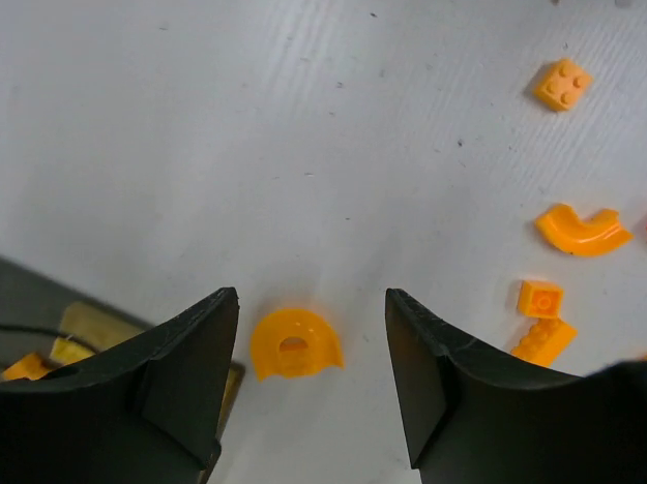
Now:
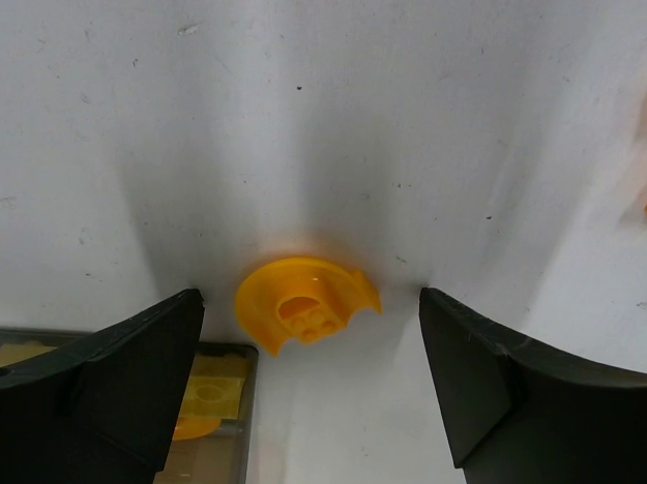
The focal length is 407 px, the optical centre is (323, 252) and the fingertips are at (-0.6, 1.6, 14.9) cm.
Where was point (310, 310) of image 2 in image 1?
[299, 351]
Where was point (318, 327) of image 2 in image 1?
[299, 366]
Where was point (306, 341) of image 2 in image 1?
[286, 376]
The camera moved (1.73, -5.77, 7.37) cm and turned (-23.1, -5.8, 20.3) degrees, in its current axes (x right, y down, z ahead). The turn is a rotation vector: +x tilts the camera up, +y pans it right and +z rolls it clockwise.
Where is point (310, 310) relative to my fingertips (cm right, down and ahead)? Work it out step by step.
Match in image 1: (299, 351)
Lens distortion: small
Without the rotation = (299, 351) rotated by (23.1, 5.8, -20.3) degrees = (346, 183)
Disparity in y = 183 − 310 = -127 px
Pixels from centre = 183 − 252 = -69 px
Depth = (focal length × move down − pixels from centre × move ahead) ÷ disparity = (407 × (-5.77) − (-69) × 7.37) ÷ (-127) = (-2348.39 − (-508.53)) ÷ (-127) = -1839.86 ÷ (-127) = 14.5 cm
Right of the camera = (x − centre x) × depth ÷ focal length = (310 − 323) × 14.5 ÷ 407 = -0.5 cm
Down from the camera = (y − centre y) × depth ÷ focal length = (310 − 252) × 14.5 ÷ 407 = 2.1 cm
Offset = (right, down, depth) − fingertips = (-0.5, 2.1, 14.5) − (-0.6, 1.6, 14.9) = (0.1, 0.5, -0.4) cm
Between the fingers? yes
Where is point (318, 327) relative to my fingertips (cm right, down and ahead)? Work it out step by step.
Match in image 1: (299, 366)
Lens distortion: small
Without the rotation = (299, 366) rotated by (23.1, 5.8, -20.3) degrees = (351, 196)
Disparity in y = 196 − 327 = -131 px
Pixels from centre = 196 − 252 = -56 px
Depth = (focal length × move down − pixels from centre × move ahead) ÷ disparity = (407 × (-5.77) − (-56) × 7.37) ÷ (-131) = (-2348.39 − (-412.72)) ÷ (-131) = -1935.67 ÷ (-131) = 14.8 cm
Right of the camera = (x − centre x) × depth ÷ focal length = (318 − 323) × 14.8 ÷ 407 = -0.2 cm
Down from the camera = (y − centre y) × depth ÷ focal length = (327 − 252) × 14.8 ÷ 407 = 2.7 cm
Offset = (right, down, depth) − fingertips = (-0.2, 2.7, 14.8) − (-0.6, 1.6, 14.9) = (0.4, 1.1, -0.1) cm
Between the fingers? yes
